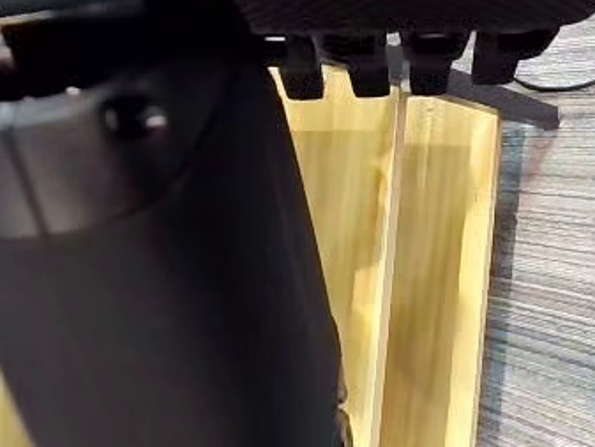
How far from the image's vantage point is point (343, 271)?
449 mm

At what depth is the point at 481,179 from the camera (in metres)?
0.56

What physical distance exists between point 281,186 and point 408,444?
631 millimetres

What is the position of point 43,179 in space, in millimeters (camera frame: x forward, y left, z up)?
(51, 22, 4)

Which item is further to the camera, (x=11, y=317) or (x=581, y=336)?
(x=581, y=336)

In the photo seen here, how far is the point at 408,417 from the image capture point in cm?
62.4

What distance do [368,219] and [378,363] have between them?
11.7 cm

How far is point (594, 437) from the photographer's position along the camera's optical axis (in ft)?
1.90

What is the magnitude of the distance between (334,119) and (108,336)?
402mm

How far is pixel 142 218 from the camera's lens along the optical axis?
0.05 m

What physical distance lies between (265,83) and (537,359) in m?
0.66

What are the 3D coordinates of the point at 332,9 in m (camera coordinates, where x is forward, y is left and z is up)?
(0.058, -0.004, 0.024)

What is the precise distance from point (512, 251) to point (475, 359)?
5.81 inches

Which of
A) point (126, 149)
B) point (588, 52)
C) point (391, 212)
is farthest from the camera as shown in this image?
point (588, 52)

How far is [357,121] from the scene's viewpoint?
43.0cm

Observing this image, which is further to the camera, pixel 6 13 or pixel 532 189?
pixel 532 189

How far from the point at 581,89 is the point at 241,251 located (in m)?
0.63

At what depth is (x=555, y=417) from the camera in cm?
61.0

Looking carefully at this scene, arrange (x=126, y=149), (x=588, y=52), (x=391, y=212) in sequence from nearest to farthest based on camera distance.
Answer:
(x=126, y=149), (x=391, y=212), (x=588, y=52)

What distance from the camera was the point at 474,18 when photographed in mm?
62

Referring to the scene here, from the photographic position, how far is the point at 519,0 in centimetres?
5.6

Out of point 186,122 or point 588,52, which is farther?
point 588,52

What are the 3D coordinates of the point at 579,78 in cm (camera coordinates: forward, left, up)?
(57.0, -33.1, 16.8)
